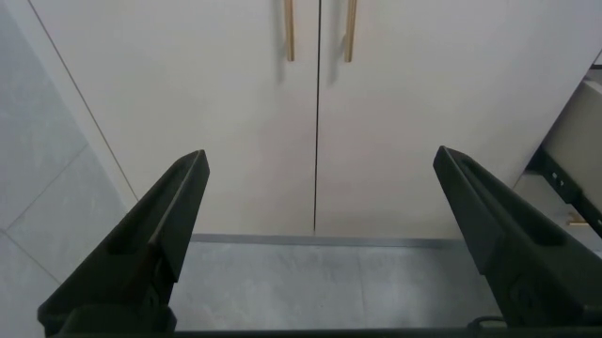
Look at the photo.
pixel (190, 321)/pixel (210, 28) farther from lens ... Pixel (190, 321).
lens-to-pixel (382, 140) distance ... 53.2 centimeters.
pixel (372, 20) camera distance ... 39.4 centimeters.
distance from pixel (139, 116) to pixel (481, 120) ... 57.1 centimeters.
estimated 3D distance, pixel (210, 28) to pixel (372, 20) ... 21.7 centimeters.
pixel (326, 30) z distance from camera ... 40.5 centimeters.
